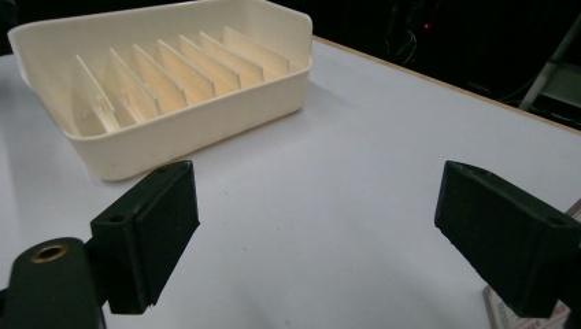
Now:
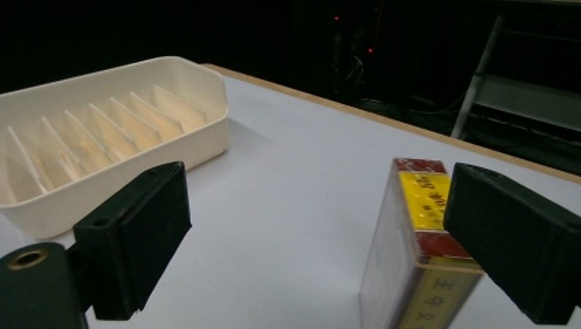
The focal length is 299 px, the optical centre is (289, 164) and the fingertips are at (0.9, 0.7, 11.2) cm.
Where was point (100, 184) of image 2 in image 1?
[172, 127]
